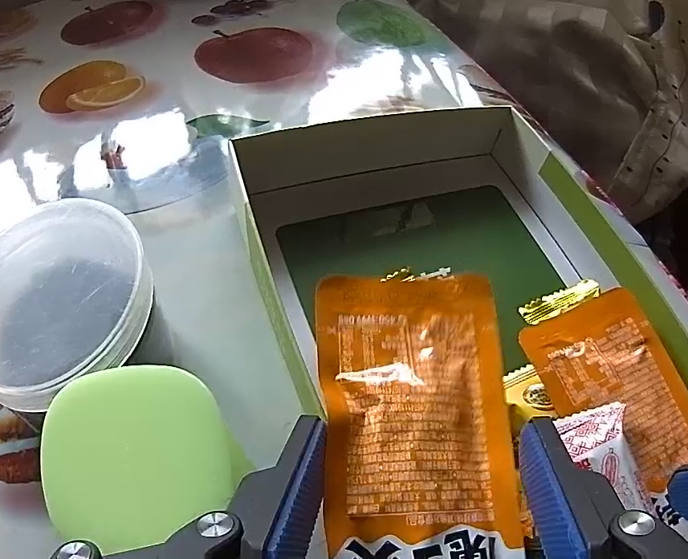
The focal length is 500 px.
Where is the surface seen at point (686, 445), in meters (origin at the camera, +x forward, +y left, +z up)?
(0.142, -0.124, -0.061)

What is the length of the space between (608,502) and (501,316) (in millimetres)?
132

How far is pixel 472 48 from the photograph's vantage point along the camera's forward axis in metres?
0.540

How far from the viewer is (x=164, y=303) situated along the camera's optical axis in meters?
0.196

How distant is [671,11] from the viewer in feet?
1.303

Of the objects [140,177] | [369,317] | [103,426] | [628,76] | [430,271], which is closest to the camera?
[103,426]

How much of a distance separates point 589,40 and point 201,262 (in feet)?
1.676

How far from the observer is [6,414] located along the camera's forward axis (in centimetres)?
15.9

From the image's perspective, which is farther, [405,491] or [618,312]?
[618,312]

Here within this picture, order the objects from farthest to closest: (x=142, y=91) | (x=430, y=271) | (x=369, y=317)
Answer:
(x=142, y=91) > (x=430, y=271) > (x=369, y=317)

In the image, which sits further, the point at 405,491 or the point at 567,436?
the point at 567,436

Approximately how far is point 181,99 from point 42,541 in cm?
24.4

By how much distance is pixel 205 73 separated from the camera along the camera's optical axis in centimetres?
29.7

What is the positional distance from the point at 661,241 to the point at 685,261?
0.177 meters

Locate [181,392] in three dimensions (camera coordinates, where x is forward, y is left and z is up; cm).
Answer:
(11.2, 3.9, -2.6)

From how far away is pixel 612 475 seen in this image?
0.125 metres

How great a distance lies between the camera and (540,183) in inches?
9.13

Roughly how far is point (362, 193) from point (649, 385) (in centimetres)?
15.2

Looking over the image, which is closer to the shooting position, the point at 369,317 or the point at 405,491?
the point at 405,491

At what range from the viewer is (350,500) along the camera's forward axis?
11.3 cm

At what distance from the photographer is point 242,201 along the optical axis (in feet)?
0.598

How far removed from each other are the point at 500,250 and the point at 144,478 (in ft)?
0.601

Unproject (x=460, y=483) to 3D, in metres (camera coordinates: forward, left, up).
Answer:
(0.113, -0.028, -0.051)
